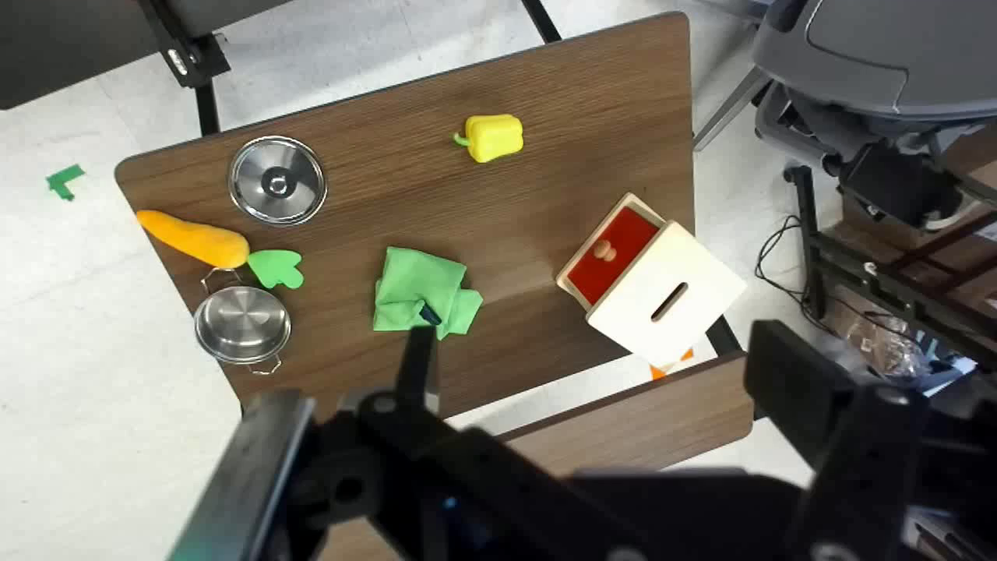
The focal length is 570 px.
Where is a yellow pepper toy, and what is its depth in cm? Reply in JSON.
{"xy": [494, 138], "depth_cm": 59.3}
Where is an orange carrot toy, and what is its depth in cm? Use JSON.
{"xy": [195, 238], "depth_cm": 57.3}
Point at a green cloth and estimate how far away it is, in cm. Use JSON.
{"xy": [420, 287], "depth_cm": 64.4}
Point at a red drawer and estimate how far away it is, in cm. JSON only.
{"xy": [622, 259], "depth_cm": 66.3}
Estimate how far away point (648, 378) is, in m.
1.796
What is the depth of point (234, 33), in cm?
108.9
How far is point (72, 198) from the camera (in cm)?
116.0
